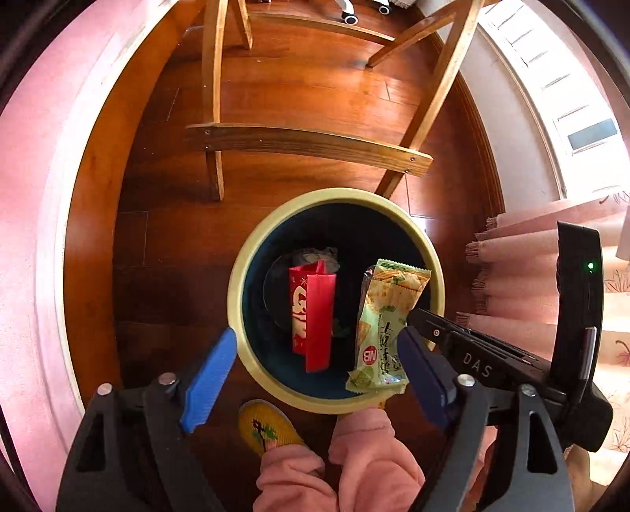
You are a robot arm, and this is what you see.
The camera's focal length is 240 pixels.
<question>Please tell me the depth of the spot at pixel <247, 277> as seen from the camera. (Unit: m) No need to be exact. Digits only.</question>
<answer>0.23</answer>
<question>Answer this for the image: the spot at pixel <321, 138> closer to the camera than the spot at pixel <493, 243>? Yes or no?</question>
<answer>Yes.</answer>
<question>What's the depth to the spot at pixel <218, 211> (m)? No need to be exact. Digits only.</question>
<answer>0.44</answer>
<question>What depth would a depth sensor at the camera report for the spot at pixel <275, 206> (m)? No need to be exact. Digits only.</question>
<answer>0.47</answer>
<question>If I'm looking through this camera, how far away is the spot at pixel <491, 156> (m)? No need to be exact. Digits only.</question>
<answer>0.55</answer>
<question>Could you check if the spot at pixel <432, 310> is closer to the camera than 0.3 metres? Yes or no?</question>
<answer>Yes.</answer>
